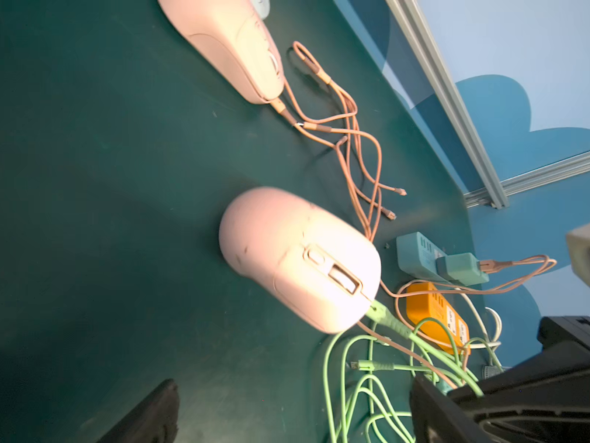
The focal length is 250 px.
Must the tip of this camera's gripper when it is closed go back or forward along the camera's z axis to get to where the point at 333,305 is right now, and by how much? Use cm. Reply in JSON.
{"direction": "forward", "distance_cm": 3.6}

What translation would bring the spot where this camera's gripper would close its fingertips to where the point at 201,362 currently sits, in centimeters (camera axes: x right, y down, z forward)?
(-5.5, 2.0, 4.8)

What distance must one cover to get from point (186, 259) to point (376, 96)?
1.324 feet

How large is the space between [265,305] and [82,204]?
0.120m

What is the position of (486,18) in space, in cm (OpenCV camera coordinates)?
(32.7, -32.3, 44.8)

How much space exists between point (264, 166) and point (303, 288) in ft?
0.387

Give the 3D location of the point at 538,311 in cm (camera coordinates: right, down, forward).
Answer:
(58.8, 20.3, 58.2)

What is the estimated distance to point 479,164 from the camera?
608 mm

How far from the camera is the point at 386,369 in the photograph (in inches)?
10.07

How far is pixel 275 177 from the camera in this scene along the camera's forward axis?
0.218m

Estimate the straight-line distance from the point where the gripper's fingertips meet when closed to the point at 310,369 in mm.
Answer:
114

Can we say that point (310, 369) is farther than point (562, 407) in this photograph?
Yes

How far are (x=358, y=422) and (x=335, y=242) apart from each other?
17.9 cm

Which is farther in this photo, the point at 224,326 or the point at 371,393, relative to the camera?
the point at 371,393

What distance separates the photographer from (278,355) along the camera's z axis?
17.5 cm

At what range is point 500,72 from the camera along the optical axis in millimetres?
508

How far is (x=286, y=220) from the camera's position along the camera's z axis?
0.134 meters

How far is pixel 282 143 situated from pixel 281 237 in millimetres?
129

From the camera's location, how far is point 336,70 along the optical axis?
0.348 meters

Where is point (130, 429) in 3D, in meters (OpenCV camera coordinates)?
(-0.046, 0.054, 0.064)

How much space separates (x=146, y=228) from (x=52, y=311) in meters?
0.052

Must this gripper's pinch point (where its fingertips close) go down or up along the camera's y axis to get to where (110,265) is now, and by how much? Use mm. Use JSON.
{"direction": "up", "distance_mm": 36}

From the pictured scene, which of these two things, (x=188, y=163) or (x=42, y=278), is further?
(x=188, y=163)

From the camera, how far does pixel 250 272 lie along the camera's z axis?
14.3 cm

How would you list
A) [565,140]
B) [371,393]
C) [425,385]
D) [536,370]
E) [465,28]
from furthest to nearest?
[565,140]
[465,28]
[371,393]
[536,370]
[425,385]

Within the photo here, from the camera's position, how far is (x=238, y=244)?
0.139 meters

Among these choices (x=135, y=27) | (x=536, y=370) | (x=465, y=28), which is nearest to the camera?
(x=536, y=370)
